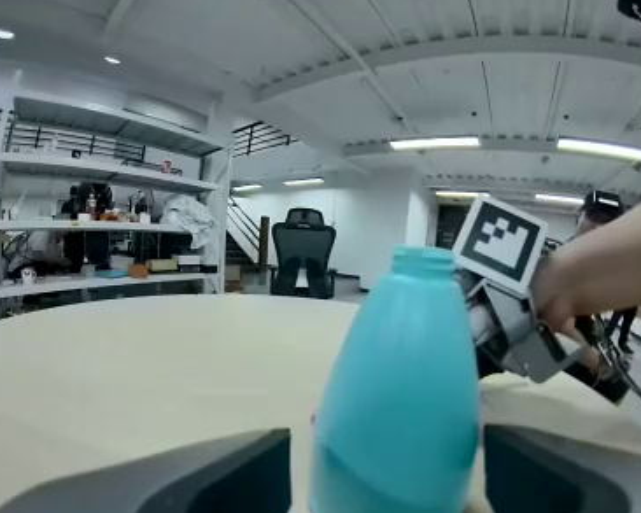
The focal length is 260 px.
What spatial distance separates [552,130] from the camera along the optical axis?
2505mm

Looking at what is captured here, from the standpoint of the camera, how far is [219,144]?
252.9 cm

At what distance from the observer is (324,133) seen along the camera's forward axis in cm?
433.2

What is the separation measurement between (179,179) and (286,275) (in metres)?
1.24

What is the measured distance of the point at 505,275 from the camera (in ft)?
0.51

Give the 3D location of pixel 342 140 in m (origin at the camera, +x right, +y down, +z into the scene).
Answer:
(0.320, -2.003, 4.500)

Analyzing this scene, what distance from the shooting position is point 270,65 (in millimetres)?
2707

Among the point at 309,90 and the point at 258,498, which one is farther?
the point at 309,90

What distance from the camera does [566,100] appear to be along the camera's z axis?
74.99 inches

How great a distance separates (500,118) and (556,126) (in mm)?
752

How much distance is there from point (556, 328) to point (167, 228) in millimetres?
2574

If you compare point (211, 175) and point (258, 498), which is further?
point (211, 175)

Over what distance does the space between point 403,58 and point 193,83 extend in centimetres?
222.4

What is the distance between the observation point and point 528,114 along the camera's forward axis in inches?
96.03

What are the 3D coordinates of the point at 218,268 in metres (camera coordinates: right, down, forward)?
(-1.013, 0.104, 2.639)

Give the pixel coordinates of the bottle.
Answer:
(394, 412)

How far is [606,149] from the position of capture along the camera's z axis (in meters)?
1.80

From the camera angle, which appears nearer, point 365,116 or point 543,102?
point 543,102
